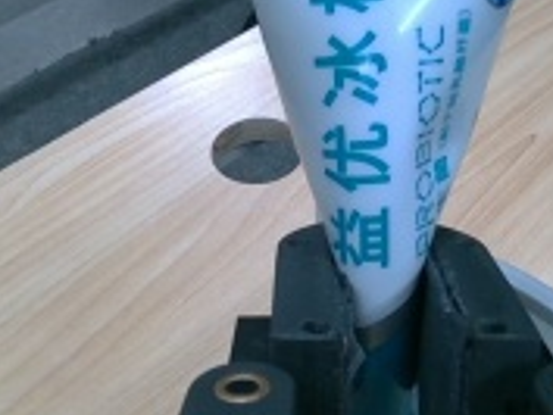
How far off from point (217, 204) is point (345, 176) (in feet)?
0.86

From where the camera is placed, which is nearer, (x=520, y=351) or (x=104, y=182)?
(x=520, y=351)

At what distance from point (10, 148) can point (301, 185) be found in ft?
3.38

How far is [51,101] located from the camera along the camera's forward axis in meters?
1.33

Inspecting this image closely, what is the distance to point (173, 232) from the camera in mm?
330

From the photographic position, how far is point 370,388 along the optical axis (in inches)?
3.70

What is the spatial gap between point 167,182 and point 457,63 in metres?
0.29

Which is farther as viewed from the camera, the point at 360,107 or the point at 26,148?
the point at 26,148

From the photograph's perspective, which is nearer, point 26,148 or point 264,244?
point 264,244

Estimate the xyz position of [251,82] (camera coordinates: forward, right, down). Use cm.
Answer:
(39.8, -1.4, -7.2)

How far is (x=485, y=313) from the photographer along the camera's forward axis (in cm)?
8.0

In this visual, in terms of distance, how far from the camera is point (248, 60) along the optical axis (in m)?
0.41

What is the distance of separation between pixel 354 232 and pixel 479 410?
0.03 meters

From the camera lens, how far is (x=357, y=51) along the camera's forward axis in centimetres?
7.3

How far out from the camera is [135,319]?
0.30m

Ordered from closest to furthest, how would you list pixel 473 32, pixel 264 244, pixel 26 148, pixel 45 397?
pixel 473 32
pixel 45 397
pixel 264 244
pixel 26 148

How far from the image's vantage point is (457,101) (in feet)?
0.26

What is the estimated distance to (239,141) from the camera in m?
0.38

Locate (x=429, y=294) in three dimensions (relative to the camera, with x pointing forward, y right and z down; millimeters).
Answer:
(91, 21, 12)

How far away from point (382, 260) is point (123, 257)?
0.25 m

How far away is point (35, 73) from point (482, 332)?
142.0cm

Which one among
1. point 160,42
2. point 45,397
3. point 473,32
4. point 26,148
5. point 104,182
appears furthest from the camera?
point 160,42

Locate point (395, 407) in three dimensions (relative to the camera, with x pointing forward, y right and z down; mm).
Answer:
(95, 17, 29)
